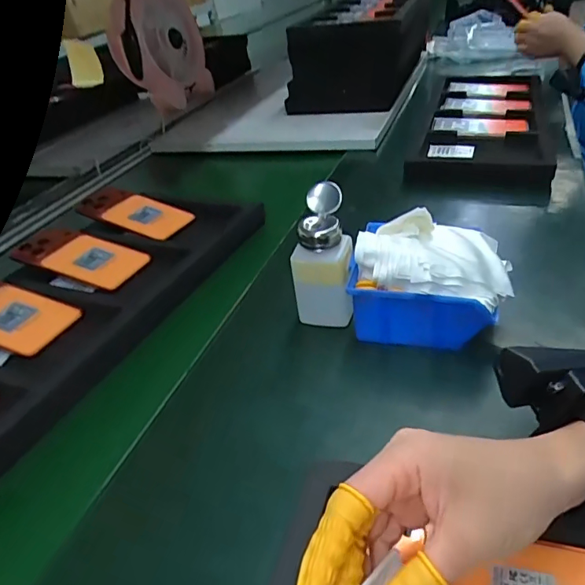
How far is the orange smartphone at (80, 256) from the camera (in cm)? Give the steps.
Edges: (11, 253), (150, 258)
Real size parallel to the image plane ~ 16.9 cm
Apparent size = sqrt((150 - 11)**2 + (258 - 253)**2) = 139 px
Focal length ~ 490 px
Distance = focal length * real size / apparent size = 490 * 16.9 / 139 = 59.6 cm
